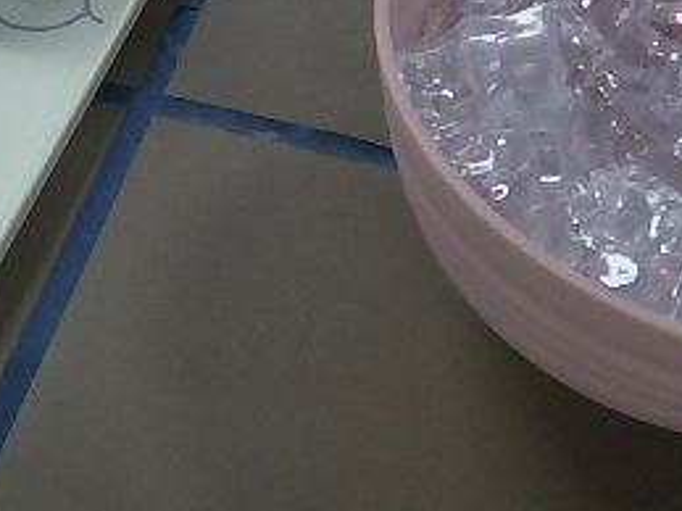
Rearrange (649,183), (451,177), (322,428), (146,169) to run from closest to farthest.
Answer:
(451,177), (649,183), (322,428), (146,169)

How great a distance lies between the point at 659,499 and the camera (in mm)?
346

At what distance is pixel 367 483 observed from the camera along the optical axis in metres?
0.341

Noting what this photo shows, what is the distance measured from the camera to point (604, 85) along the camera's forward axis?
35.2 cm

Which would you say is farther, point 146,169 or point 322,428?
point 146,169

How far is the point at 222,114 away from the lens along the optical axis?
0.419 metres

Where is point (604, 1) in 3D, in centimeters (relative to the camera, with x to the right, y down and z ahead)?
(7.7, -7.5, 37.0)

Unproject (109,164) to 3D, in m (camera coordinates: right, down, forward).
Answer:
(-0.077, -0.030, 0.401)

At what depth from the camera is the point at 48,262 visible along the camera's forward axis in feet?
1.235

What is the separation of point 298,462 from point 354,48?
16.6cm

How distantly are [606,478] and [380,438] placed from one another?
0.206 ft

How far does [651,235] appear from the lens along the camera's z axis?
1.039 ft

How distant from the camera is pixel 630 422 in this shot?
0.359 metres

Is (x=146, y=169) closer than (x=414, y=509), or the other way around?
(x=414, y=509)

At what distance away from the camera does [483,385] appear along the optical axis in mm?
363

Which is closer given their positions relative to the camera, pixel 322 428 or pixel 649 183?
pixel 649 183

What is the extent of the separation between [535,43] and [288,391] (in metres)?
0.122

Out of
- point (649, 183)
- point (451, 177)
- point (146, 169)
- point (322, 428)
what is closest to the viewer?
point (451, 177)

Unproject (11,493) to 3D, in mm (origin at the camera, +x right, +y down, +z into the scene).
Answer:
(-90, 65, 329)

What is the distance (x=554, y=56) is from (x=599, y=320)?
10.9 cm

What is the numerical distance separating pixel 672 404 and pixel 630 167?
73mm

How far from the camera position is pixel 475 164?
0.325m

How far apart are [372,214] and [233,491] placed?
0.350ft
